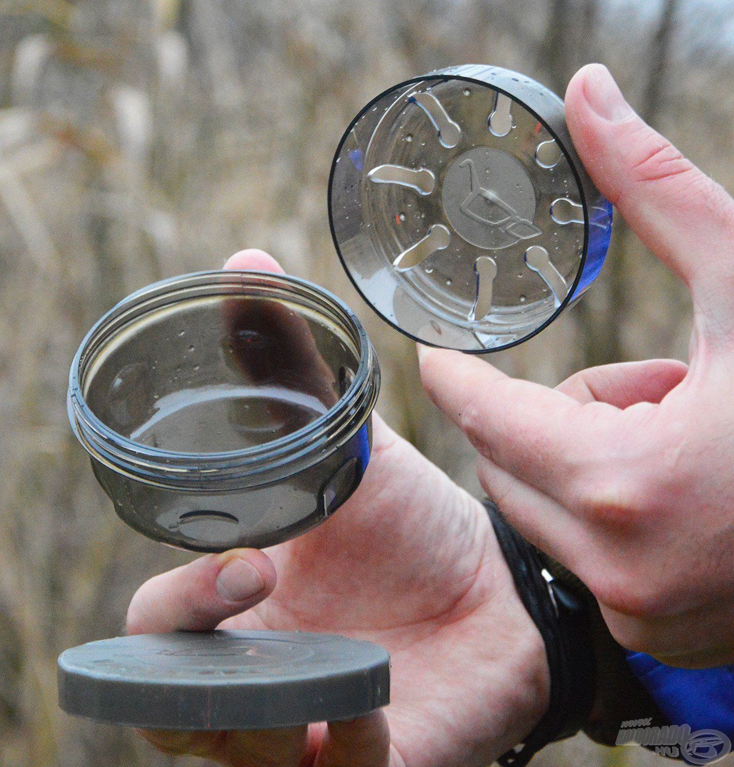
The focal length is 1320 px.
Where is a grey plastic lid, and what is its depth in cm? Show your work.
Position in the image: (224, 679)
Edges: (58, 683), (387, 676)
Span in the image = √((387 − 58)² + (683 − 676)²) = 329 px
Real span ≈ 7.8 cm
Distance from the camera = focal length × real span / span in the image = 1320 × 7.8 / 329 = 31.3 cm
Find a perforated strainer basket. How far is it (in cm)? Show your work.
Position in the image: (467, 207)
Edges: (400, 83), (531, 334)
Span in the image = √((531 − 400)² + (334 − 83)²) = 283 px
Real span ≈ 8.4 cm
Distance from the camera = focal length × real span / span in the image = 1320 × 8.4 / 283 = 39.2 cm
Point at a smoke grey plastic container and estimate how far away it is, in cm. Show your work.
Position in the image: (226, 406)
Edges: (72, 420), (376, 395)
Span in the image = √((376 − 72)² + (420 − 395)²) = 305 px
Real span ≈ 9.2 cm
Distance from the camera = focal length × real span / span in the image = 1320 × 9.2 / 305 = 39.8 cm
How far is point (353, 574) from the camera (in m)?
0.457
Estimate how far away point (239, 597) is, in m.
0.373
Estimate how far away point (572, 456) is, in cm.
34.1
